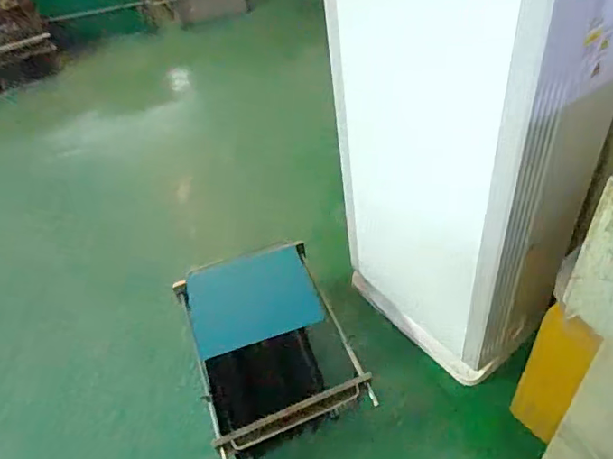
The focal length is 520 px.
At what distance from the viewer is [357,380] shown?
141.3 centimetres

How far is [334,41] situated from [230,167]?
1431mm

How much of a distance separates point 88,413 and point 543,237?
1.416 metres

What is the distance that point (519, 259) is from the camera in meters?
1.192

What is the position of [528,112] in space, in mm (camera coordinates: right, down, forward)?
(388, -206, 864)

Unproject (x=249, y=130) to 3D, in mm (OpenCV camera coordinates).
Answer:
(-282, -521, 2810)

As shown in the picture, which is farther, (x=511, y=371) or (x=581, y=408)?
(x=511, y=371)

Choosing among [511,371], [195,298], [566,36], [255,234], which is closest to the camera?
[566,36]

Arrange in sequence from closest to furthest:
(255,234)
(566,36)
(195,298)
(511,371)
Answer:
(566,36), (511,371), (195,298), (255,234)

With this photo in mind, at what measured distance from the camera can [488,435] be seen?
1.519 metres

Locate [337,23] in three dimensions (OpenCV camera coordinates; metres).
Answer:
(0.074, -0.468, 1.186)

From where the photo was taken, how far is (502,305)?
130.2 centimetres

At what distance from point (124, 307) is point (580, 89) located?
1.433m

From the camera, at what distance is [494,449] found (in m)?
1.492

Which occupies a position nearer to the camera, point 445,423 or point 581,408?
point 581,408

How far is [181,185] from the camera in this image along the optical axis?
252.6cm

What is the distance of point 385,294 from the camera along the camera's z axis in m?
1.721

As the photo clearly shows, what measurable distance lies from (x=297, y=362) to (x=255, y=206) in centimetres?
99.9

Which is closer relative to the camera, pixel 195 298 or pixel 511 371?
pixel 511 371

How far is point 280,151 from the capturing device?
2698 millimetres

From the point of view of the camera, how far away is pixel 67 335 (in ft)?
7.474

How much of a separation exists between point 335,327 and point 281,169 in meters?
1.184

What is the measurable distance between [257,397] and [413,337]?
549mm
